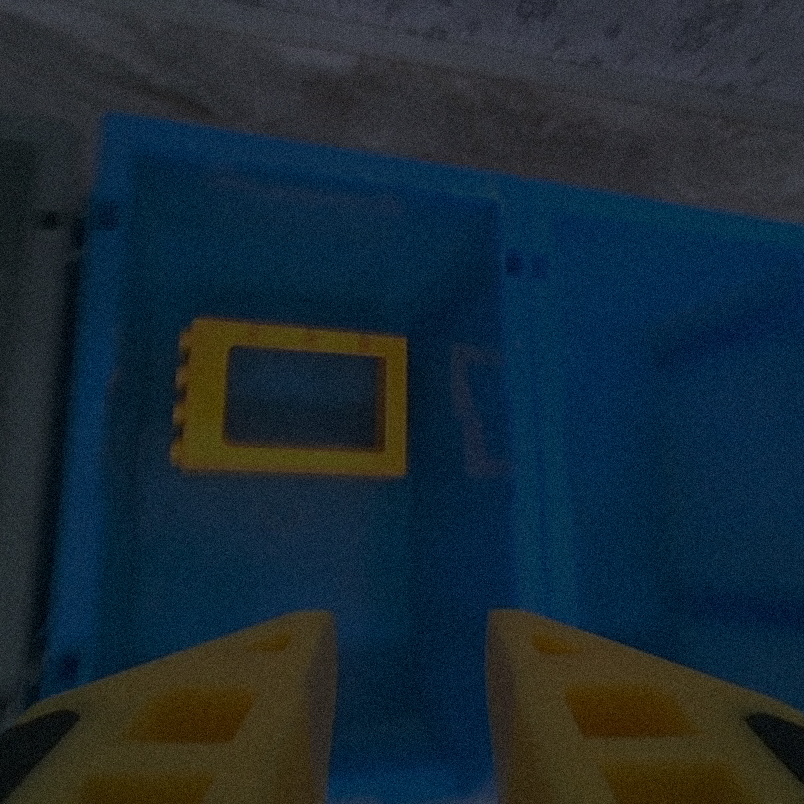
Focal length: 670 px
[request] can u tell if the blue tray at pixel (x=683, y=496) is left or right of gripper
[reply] Right.
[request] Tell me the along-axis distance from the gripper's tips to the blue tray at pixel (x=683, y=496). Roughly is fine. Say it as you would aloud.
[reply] Twenty-four centimetres.
